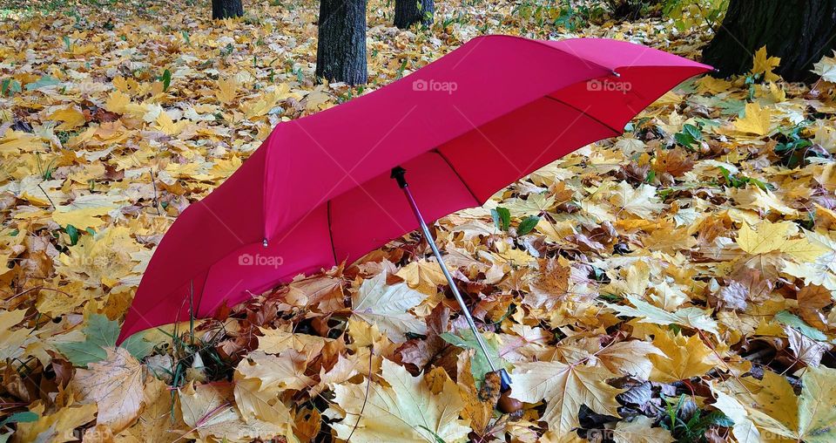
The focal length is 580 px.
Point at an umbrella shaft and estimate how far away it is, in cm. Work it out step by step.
Pixel: (448, 276)
Opposite edges: (405, 186), (495, 371)
Apparent size = sqrt((495 - 405)^2 + (371 - 186)^2) = 206 px
Real size ≈ 32.9 cm
Distance from the camera = focal length * real size / apparent size = 580 * 32.9 / 206 = 92.6 cm
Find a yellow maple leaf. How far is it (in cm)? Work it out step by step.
Pixel: (565, 391)
Opposite edges: (514, 382), (617, 402)
Apparent size = sqrt((617 - 514)^2 + (402 - 382)^2) = 105 px
Real size ≈ 13.9 cm
Distance from the camera = focal length * real size / apparent size = 580 * 13.9 / 105 = 76.8 cm
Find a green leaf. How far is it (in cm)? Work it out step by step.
Pixel: (101, 341)
Opposite edges: (55, 346), (151, 343)
Apparent size = sqrt((151 - 55)^2 + (346 - 343)^2) = 96 px
Real size ≈ 15.0 cm
Distance from the camera = focal length * real size / apparent size = 580 * 15.0 / 96 = 90.6 cm
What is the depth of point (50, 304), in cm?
103.4
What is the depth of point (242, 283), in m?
0.96
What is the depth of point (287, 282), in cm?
105.6
